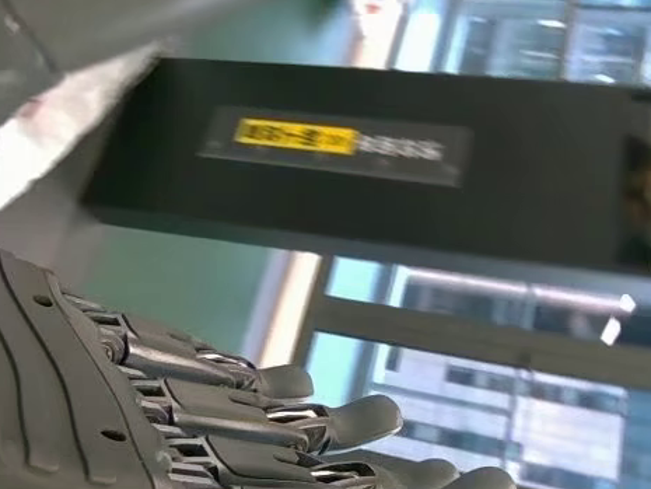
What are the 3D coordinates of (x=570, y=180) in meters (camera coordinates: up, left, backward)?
(0.043, -0.165, -0.396)

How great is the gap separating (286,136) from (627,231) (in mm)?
253

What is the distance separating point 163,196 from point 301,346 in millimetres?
2058

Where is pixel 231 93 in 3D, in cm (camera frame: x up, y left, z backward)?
(12.1, 7.4, -49.8)

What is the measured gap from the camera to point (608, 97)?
0.414 m

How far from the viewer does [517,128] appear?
1.383ft

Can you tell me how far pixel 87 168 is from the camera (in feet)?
1.642

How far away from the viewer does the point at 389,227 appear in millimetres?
416

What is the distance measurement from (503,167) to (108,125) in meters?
0.322

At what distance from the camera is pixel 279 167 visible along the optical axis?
1.502 feet

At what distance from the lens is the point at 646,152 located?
0.392 meters

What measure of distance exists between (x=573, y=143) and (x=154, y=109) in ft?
1.084

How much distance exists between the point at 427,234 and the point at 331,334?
2.105 m

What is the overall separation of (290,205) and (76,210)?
0.179 meters

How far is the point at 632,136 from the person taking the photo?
1.306 ft

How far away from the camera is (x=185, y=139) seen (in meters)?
0.491

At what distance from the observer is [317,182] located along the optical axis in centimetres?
44.4

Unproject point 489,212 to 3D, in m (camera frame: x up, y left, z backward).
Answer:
(0.022, -0.111, -0.402)
